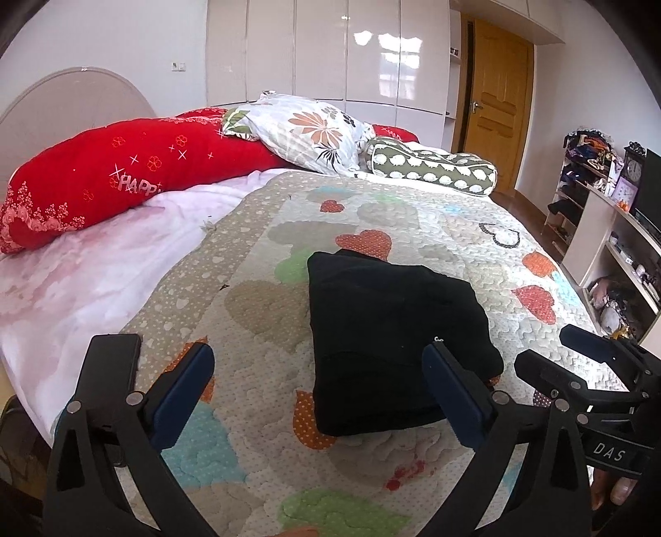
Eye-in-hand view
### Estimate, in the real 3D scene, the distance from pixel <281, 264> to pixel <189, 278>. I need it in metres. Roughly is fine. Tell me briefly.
~0.13 m

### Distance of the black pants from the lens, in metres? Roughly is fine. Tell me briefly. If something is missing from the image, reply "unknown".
Estimated at 0.21 m.

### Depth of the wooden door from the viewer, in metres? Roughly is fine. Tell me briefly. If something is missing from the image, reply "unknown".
Roughly 1.77 m.

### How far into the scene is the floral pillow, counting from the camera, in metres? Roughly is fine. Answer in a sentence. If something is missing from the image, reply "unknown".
I'd estimate 0.64 m.

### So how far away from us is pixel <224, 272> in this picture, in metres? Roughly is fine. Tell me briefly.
0.34 m, roughly.

